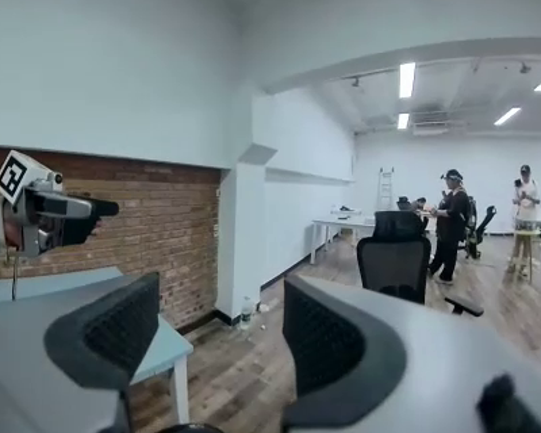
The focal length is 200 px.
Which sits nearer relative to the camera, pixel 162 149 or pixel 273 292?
pixel 162 149

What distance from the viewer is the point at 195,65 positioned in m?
1.19

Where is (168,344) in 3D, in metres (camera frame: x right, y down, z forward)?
(-0.318, 0.454, 0.606)

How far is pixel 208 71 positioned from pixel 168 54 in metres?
0.39

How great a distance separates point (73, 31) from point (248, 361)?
246.6 centimetres

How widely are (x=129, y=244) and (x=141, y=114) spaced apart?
848 mm

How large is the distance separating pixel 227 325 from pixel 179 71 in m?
2.23

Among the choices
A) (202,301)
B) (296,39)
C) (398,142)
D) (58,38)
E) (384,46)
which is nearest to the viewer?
(58,38)

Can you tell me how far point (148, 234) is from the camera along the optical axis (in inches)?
49.18

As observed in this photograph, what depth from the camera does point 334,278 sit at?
3219 millimetres

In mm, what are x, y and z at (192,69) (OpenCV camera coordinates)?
(-533, -1081, 1182)

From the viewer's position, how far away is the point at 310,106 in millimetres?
3194

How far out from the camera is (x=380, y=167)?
631.5 cm

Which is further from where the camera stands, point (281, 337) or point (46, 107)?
point (281, 337)

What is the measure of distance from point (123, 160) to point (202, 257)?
3.441ft

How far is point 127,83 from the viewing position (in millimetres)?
816

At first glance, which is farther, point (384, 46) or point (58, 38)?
point (384, 46)

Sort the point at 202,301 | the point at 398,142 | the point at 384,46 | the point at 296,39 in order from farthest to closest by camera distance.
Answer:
1. the point at 398,142
2. the point at 202,301
3. the point at 296,39
4. the point at 384,46

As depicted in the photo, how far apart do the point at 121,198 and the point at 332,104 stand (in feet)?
15.79

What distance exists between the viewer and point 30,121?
45.0 cm

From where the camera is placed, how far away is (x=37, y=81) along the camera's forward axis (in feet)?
1.36

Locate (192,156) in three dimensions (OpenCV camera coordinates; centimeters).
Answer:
(-53.9, -41.8, 131.7)

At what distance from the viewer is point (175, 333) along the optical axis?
26.24 inches
